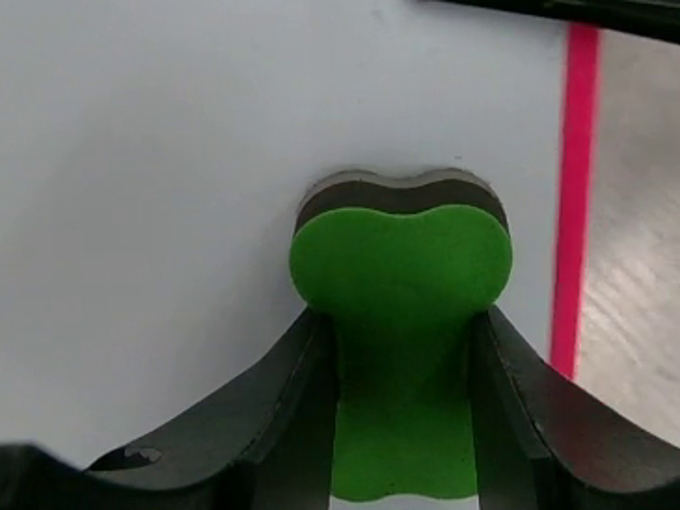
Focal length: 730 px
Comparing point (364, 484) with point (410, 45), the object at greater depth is point (364, 484).
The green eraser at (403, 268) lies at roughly 4.9 inches from the camera.
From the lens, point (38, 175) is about 5.9 inches away.
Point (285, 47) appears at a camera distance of 5.1 inches.
